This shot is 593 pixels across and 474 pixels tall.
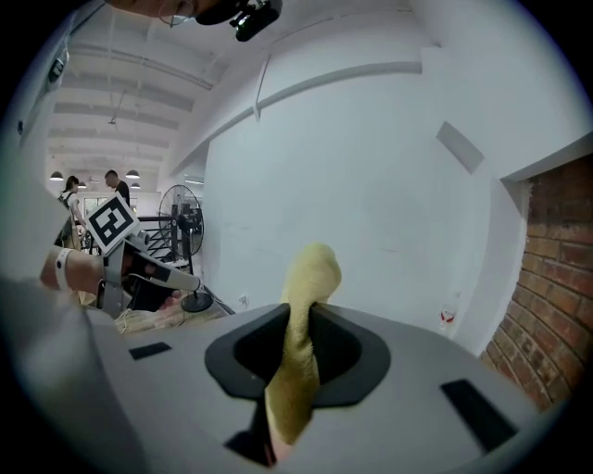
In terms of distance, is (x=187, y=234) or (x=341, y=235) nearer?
(x=341, y=235)

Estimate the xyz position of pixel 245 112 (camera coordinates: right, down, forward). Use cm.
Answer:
(-53.1, -118.3, 103.7)

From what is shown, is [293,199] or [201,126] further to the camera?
[201,126]

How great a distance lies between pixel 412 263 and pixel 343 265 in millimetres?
339

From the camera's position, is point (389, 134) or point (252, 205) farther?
point (252, 205)

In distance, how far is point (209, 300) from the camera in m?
1.536

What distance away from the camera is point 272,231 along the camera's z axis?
96.9cm

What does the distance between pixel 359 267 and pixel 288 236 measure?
462 mm

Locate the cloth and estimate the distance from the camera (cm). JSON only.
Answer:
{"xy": [309, 278], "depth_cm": 10.8}

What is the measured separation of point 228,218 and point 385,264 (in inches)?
52.72

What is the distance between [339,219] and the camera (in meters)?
0.716

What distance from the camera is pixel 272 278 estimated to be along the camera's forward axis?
3.272 feet

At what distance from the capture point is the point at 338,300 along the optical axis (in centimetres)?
73.4

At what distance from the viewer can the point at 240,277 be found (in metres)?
1.231

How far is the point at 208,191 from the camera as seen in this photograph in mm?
1524

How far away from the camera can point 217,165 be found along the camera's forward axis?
54.97 inches

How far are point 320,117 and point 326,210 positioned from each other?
1.992 ft

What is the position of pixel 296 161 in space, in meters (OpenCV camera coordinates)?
(-0.022, -0.473, 0.832)
